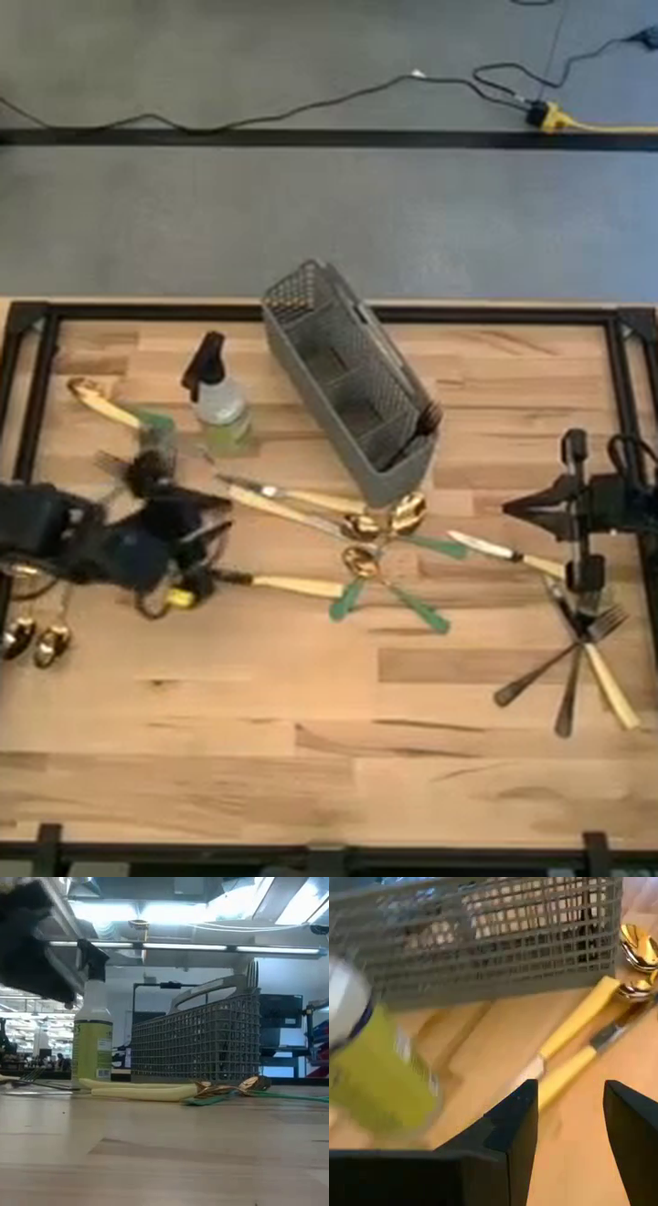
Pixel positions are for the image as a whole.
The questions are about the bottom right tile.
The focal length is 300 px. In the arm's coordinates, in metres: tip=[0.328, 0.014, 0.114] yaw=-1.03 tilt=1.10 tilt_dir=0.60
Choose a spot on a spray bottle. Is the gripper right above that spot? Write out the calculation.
Spray bottle: at (362, 1061)
Where the gripper would land: (575, 1195)
Offset right in the image: about -0.116 m
Offset up in the image: about 0.049 m
Image right, in the arm's axes = (cos(yaw), sin(yaw)) = (cos(-1.03), sin(-1.03)) = (0.515, -0.857)
Image up, in the arm's axes = (-sin(yaw), cos(yaw)) = (0.857, 0.515)
Move = offset right * image right + offset up * image up = -0.116 * (0.515, -0.857) + 0.049 * (0.857, 0.515) = (-0.018, 0.125) m
Target = tip + move = (0.328, 0.014) + (-0.018, 0.125) = (0.310, 0.139) m
Distance to move = sqrt((-0.018)^2 + 0.125^2) = 0.126 m
Lined up (within 0.02 m)? 0.126 >= 0.02, so no
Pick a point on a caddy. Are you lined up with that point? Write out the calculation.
Caddy: at (452, 931)
Where the gripper would land: (575, 1195)
Offset right in the image: about -0.093 m
Offset up in the image: about 0.203 m
Image right, in the arm's axes = (cos(yaw), sin(yaw)) = (cos(-1.03), sin(-1.03)) = (0.515, -0.857)
Image up, in the arm's axes = (-sin(yaw), cos(yaw)) = (0.857, 0.515)
Move = offset right * image right + offset up * image up = -0.093 * (0.515, -0.857) + 0.203 * (0.857, 0.515) = (0.126, 0.184) m
Target = tip + move = (0.328, 0.014) + (0.126, 0.184) = (0.454, 0.198) m
Distance to move = sqrt(0.126^2 + 0.184^2) = 0.223 m
Lined up (within 0.02 m)? 0.223 >= 0.02, so no
